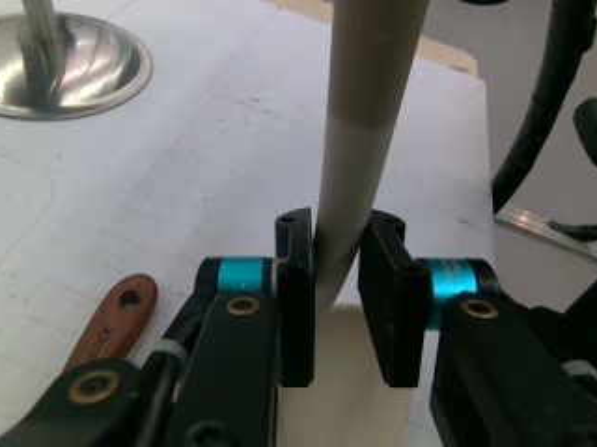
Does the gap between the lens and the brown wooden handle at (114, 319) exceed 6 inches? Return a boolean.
True
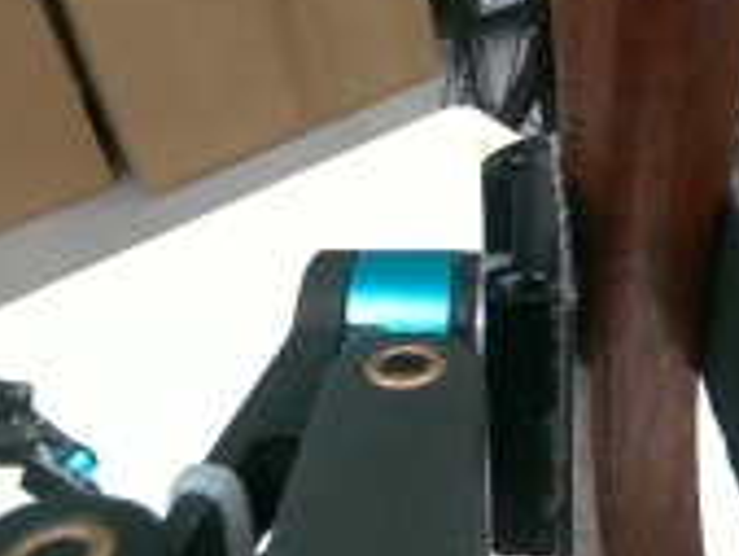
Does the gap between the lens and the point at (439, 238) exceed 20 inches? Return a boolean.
True
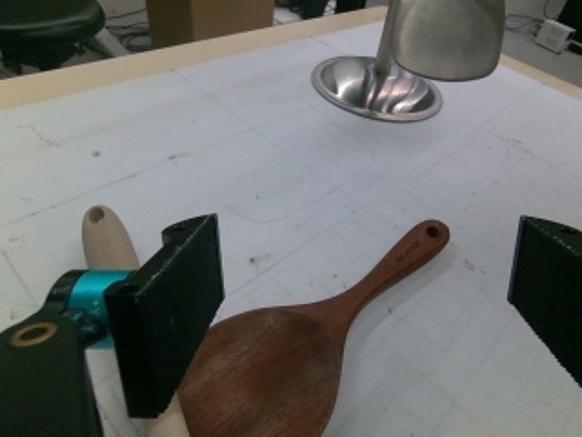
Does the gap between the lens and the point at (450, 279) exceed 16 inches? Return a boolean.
False
